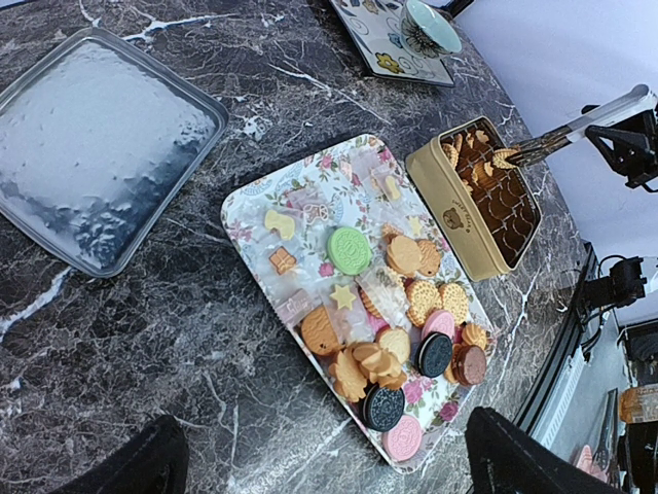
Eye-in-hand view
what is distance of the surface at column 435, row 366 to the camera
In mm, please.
317 millimetres

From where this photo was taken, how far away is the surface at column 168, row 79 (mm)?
281 millimetres

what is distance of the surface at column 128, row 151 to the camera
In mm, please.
245 millimetres

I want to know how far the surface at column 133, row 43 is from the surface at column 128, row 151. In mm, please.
131 millimetres

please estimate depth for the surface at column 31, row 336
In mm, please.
176 millimetres

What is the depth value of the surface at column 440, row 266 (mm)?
385 millimetres

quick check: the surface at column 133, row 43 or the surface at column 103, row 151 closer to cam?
the surface at column 103, row 151

